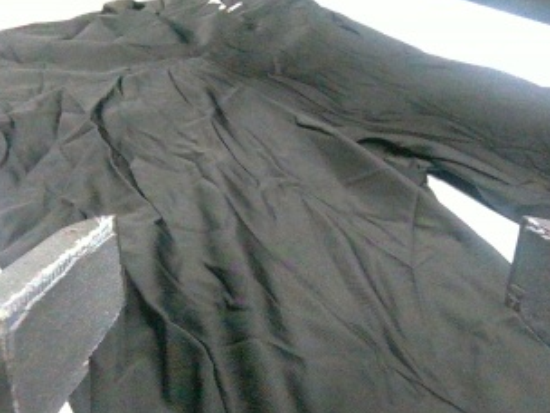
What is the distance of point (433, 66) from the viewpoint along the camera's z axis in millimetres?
344

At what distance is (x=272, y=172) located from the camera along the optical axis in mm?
221

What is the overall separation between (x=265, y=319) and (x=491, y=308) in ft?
0.33

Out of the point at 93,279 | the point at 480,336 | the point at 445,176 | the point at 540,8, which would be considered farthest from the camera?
the point at 540,8

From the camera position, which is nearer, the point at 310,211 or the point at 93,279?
the point at 93,279

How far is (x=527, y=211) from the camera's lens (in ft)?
0.72

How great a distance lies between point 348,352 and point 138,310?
0.08 metres

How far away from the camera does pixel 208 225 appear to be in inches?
7.46

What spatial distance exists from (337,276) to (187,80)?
0.597 feet

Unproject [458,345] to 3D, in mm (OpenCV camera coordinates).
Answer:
(75, 56, 158)

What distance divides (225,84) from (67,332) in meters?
0.24

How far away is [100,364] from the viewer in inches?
5.48

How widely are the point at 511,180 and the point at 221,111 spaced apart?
0.19 metres

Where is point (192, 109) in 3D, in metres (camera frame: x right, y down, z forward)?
(-0.053, -0.063, 0.256)

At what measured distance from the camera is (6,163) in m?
0.20

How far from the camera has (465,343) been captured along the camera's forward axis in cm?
15.9

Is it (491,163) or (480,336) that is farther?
(491,163)

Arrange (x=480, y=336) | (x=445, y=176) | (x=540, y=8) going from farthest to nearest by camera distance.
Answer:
(x=540, y=8)
(x=445, y=176)
(x=480, y=336)

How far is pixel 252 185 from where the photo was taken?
0.696ft

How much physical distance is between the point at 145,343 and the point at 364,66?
0.28 metres

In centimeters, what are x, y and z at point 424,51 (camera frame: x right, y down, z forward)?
(14.1, -14.6, 36.7)

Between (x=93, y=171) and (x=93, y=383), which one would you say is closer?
(x=93, y=383)

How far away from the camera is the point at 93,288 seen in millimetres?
72
